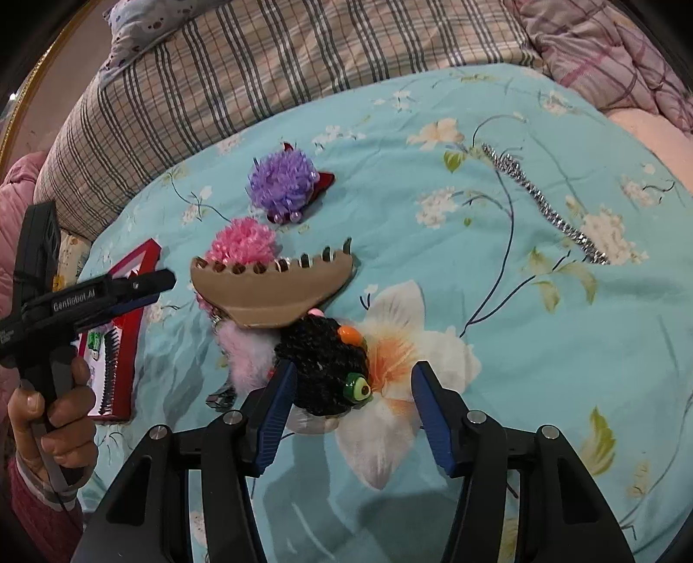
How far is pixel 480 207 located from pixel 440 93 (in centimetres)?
24.0

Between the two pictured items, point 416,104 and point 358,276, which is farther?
point 416,104

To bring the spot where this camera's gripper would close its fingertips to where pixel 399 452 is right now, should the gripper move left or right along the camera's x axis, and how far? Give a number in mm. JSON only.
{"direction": "right", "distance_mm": 20}

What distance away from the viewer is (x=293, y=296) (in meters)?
0.165

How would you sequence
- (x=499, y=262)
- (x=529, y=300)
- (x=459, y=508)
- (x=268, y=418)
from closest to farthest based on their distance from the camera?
(x=459, y=508)
(x=268, y=418)
(x=529, y=300)
(x=499, y=262)

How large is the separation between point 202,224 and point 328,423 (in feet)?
1.164

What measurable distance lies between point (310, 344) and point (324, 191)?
167mm

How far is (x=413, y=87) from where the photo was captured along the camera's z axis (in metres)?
0.304

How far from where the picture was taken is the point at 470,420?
0.239 ft

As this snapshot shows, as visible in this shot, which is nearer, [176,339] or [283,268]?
[283,268]

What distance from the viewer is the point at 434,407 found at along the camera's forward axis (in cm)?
8.7

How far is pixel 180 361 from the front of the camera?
23.1 centimetres

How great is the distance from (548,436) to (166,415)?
0.288m

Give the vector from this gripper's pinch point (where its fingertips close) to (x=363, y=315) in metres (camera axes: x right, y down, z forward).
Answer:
(0.006, -0.026, 0.032)

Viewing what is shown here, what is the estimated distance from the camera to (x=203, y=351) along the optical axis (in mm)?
220

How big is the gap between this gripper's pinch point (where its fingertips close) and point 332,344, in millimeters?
19

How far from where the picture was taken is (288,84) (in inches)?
14.45

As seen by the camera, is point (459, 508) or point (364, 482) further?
point (364, 482)

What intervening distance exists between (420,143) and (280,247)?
176 millimetres

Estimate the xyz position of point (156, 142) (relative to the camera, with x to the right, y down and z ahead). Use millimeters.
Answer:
(-407, -323, 376)

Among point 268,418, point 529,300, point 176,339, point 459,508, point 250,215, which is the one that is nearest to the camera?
point 459,508

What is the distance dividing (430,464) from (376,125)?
329 millimetres

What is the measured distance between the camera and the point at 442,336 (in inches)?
5.38

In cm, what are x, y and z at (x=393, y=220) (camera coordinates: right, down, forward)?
(3.2, -5.9, 19.7)

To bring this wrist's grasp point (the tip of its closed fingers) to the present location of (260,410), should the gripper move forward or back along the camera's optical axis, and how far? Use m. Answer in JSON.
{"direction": "back", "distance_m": 0.048}

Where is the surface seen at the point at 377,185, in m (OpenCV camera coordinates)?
(0.023, -0.099, 0.223)

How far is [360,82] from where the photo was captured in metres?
0.377
